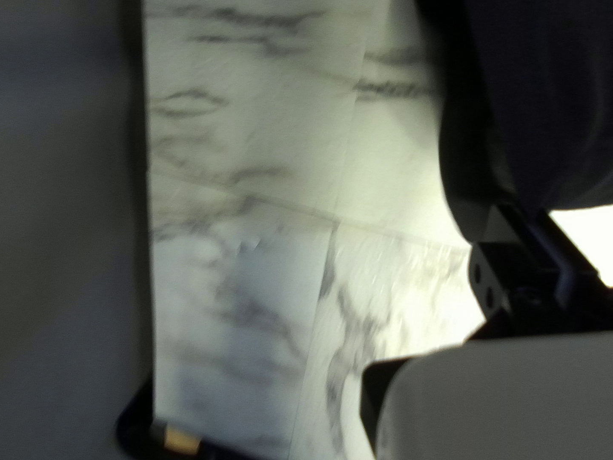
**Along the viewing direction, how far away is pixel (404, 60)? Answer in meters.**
Around 0.288m

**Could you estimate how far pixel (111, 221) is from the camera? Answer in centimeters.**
Around 39.4cm

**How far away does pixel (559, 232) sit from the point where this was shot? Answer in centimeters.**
Around 13.5cm

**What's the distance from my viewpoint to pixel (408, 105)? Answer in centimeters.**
Around 29.9cm

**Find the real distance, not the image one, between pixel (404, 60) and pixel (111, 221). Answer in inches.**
Around 10.4in

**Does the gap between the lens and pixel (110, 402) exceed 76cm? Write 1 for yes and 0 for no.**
0

